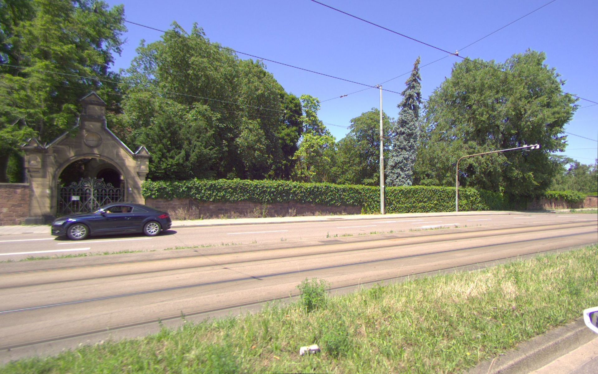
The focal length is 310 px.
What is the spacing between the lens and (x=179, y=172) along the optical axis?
1898cm

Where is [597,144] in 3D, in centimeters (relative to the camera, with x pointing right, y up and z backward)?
(6508, 938, -6733)

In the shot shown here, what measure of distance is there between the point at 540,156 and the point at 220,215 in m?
34.0

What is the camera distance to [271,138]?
28.3 m

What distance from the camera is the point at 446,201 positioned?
31.3m

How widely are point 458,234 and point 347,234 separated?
15.8 feet

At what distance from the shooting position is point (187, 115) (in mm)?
19598

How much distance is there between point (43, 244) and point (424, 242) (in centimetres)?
1225

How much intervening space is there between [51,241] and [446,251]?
12743mm

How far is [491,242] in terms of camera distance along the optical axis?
10.6 metres

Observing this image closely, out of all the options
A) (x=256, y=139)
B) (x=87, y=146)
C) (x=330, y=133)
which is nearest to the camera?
(x=87, y=146)

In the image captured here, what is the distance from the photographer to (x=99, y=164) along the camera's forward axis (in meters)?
33.4

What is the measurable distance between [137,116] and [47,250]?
41.7 feet

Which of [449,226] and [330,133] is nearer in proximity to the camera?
[449,226]

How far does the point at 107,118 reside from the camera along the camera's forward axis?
58.1ft

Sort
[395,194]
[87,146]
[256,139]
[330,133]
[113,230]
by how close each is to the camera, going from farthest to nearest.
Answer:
[330,133] → [395,194] → [256,139] → [87,146] → [113,230]

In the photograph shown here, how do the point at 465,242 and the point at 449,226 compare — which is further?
the point at 449,226

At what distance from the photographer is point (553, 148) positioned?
32557mm

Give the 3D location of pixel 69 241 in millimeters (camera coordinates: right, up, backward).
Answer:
(-7847, -1683, -10391)

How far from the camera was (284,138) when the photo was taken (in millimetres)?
39233

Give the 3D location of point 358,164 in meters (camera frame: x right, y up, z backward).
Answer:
(6.91, 2.90, -37.05)

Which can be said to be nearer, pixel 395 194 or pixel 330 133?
pixel 395 194

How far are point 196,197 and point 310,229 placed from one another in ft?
26.9
